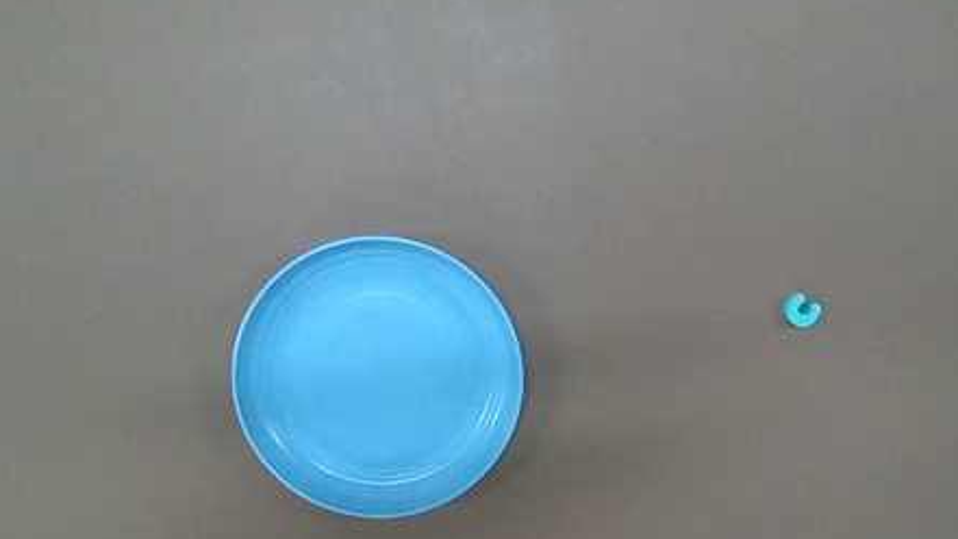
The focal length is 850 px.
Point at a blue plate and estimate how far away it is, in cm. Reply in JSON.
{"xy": [376, 348], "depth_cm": 59.3}
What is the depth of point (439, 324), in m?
0.59
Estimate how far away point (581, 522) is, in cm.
63.6
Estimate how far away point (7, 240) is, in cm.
56.4
